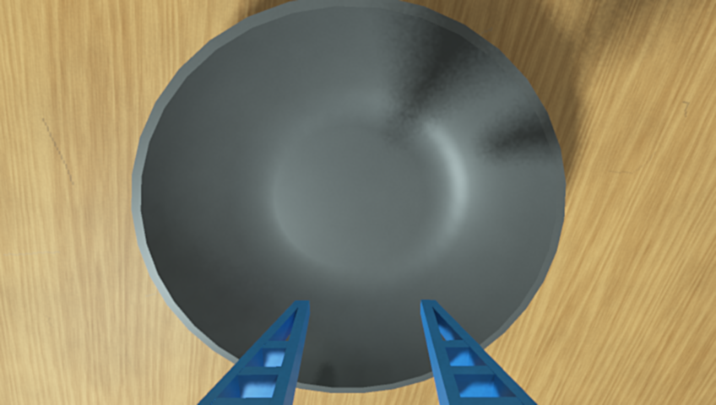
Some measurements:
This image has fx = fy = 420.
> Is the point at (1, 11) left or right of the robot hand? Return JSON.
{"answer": "left"}
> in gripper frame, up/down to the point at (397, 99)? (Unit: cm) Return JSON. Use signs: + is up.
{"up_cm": 5.2}
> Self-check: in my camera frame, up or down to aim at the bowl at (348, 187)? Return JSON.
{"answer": "up"}
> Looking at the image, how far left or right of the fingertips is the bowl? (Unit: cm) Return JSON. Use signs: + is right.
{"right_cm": -0.7}
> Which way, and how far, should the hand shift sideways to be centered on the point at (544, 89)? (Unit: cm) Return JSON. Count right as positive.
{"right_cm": 6.8}
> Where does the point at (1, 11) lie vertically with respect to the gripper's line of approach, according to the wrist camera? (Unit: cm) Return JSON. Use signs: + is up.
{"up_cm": 8.2}
